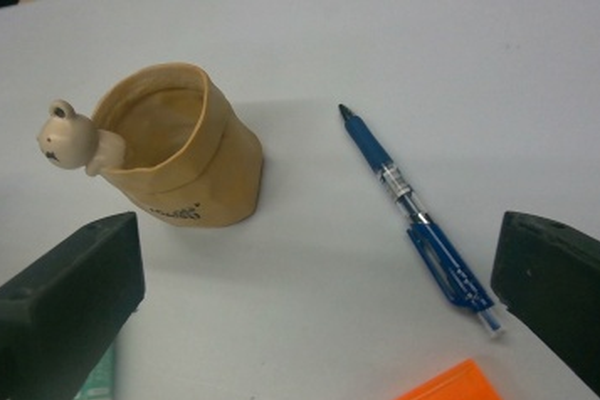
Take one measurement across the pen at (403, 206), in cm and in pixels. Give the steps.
Physical size ≈ 13.4 cm
Edges: (344, 122), (495, 335)
Size in the image = √((495 - 344)² + (335 - 122)²) = 261 px
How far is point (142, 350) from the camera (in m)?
0.216
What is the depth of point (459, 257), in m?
0.167
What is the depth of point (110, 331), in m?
0.076
